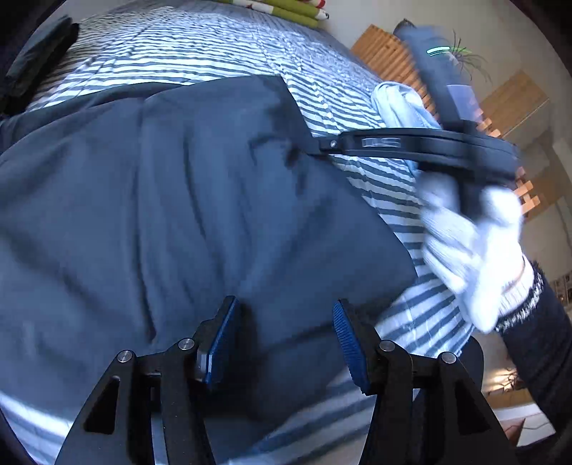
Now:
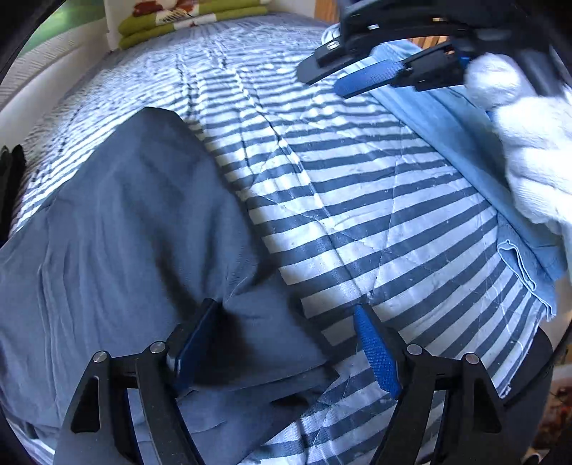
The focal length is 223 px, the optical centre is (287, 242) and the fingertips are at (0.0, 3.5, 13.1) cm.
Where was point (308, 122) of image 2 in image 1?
[374, 162]
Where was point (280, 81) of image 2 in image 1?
[344, 108]
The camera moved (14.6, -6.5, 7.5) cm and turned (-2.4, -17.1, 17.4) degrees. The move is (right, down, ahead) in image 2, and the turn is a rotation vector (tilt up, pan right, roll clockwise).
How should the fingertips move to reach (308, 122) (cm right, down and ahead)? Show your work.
Same point in image 1: (374, 162)
Lens distortion: too large to triangulate
Depth by eye: about 11.6 cm
Right of the camera: about 1.3 cm
Down from the camera: about -7.0 cm
From the fingertips = (right, down, depth) - fingertips = (1.3, -7.0, 11.6) - (0.0, 3.5, 13.1) = (1.3, -10.5, -1.5) cm
Would the fingertips close on that exact spot? no
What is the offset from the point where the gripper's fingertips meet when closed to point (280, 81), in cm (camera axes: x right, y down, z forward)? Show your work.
Same point in image 1: (344, 108)
Lens distortion: too large to triangulate
Depth by eye: about 13.8 cm
Right of the camera: about -0.5 cm
Down from the camera: about -12.3 cm
From the fingertips = (right, down, depth) - fingertips = (-0.5, -12.3, 13.8) - (0.0, 3.5, 13.1) = (-0.5, -15.8, 0.7) cm
Would the fingertips close on that exact spot? no
